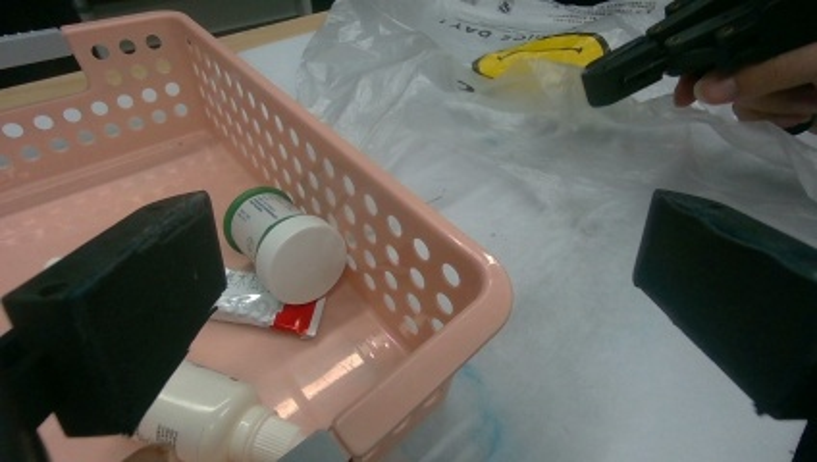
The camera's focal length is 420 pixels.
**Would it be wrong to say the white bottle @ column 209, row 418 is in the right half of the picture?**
yes

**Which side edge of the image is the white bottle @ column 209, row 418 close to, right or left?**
left

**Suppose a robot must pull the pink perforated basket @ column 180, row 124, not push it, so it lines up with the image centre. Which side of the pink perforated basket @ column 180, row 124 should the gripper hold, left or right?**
right

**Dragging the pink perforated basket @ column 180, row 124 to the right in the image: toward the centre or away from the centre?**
toward the centre

